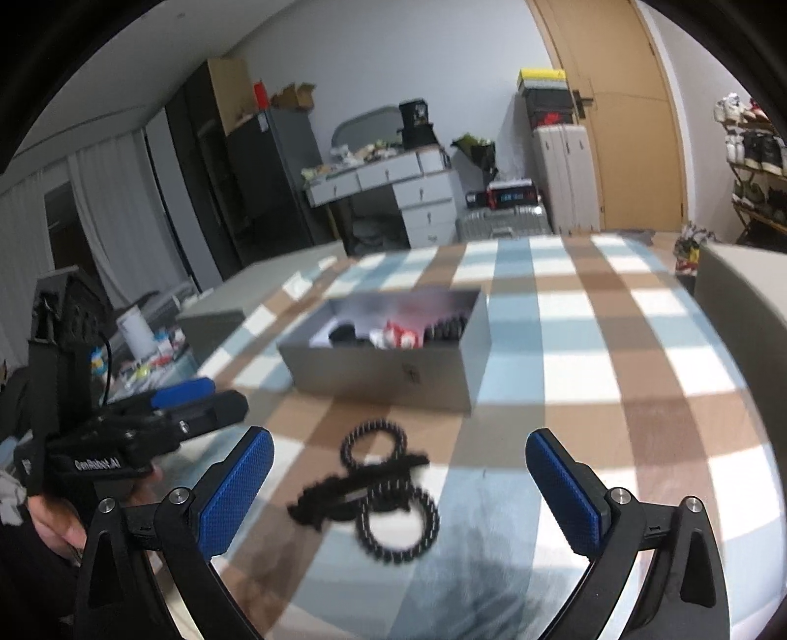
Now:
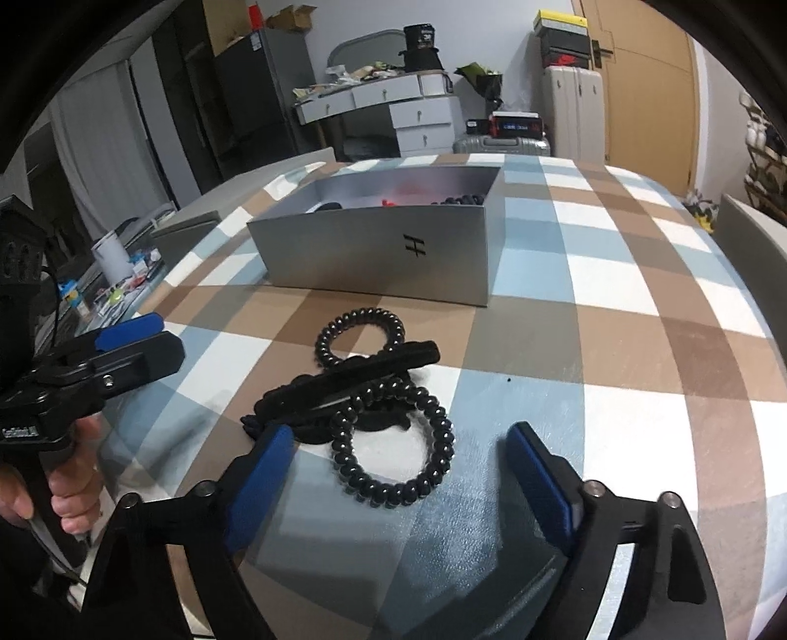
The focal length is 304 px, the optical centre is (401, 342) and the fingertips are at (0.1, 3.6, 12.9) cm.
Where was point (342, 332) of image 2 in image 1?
[360, 440]
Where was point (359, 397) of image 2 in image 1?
[373, 493]
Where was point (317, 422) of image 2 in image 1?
[344, 509]
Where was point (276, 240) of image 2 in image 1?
[302, 361]
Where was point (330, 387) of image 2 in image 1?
[353, 485]
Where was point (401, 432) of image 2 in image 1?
[404, 514]
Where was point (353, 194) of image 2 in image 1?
[363, 310]
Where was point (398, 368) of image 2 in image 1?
[402, 471]
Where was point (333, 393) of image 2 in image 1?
[355, 489]
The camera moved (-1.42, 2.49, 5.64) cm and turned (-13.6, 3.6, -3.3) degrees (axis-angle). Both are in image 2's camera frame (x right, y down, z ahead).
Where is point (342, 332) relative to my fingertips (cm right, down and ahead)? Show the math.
Same point in image 1: (360, 440)
Lens distortion: too large to triangulate
Estimated depth ≈ 18.8 cm
Right of the camera = (x - centre x) × depth / focal length = (342 - 401) × 18.8 / 304 = -3.6 cm
Down from the camera = (y - centre y) × depth / focal length = (332 - 342) × 18.8 / 304 = -0.6 cm
Offset = (right, down, depth) - fingertips = (-3.6, -0.6, 18.8) - (0.1, 3.6, 12.9) = (-3.7, -4.2, 5.9) cm
If I closed now, would that point be between the fingertips? no
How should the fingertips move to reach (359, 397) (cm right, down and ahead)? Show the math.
Same point in image 1: (373, 493)
Lens distortion: too large to triangulate
Estimated depth ≈ 12.6 cm
Right of the camera = (x - centre x) × depth / focal length = (359 - 401) × 12.6 / 304 = -1.7 cm
Down from the camera = (y - centre y) × depth / focal length = (397 - 342) × 12.6 / 304 = 2.3 cm
Offset = (right, down, depth) - fingertips = (-1.7, 2.3, 12.6) - (0.1, 3.6, 12.9) = (-1.8, -1.3, -0.3) cm
If I closed now, would that point be between the fingertips? maybe
